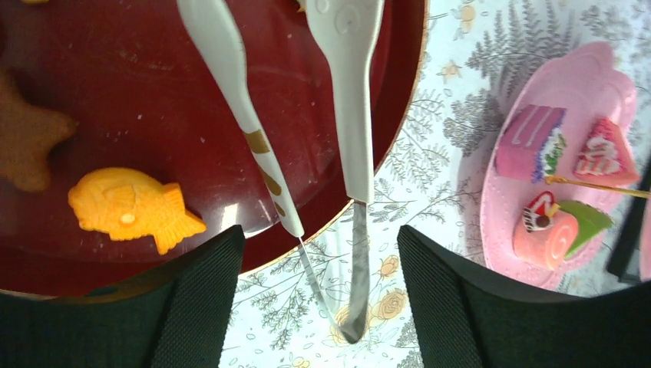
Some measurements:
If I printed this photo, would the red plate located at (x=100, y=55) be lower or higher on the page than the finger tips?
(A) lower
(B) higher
B
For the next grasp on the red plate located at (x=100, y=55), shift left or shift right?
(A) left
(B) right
A
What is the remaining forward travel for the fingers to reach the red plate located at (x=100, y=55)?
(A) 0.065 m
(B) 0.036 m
A
